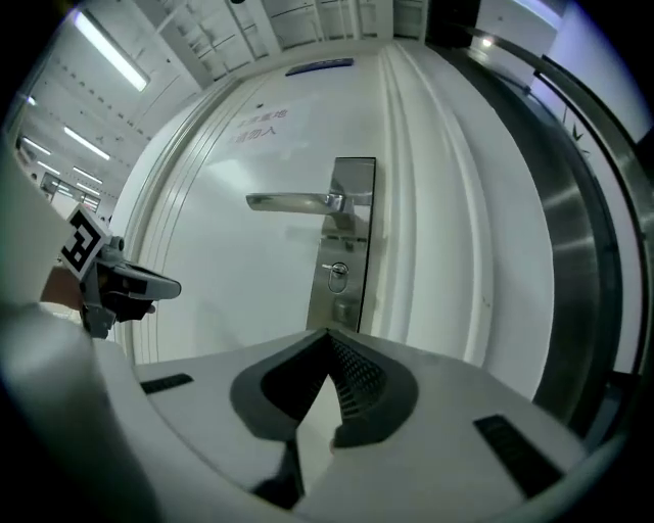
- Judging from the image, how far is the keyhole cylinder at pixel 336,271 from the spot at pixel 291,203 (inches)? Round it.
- 4 inches
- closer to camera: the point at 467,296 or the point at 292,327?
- the point at 467,296
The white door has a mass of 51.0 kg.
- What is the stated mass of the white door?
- The stated mass of the white door is 51.0 kg.
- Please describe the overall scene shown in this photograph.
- A fisheye camera looks past the pale body and dark jaws of a gripper towards a white door with a metal lever handle and a lock. To the left, a second device bearing a black-and-white square marker is visible, and beyond it is a bright interior with strip lights on a white ceiling. A dark, curved-looking metallic structure stands to the right of the door.
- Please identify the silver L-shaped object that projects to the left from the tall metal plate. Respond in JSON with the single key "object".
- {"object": "door handle"}
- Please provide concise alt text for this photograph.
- A wide-angle view from a gripper facing a white door fitted with a silver lever handle and lock plate.
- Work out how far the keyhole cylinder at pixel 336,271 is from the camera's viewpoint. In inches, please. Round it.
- 8 inches
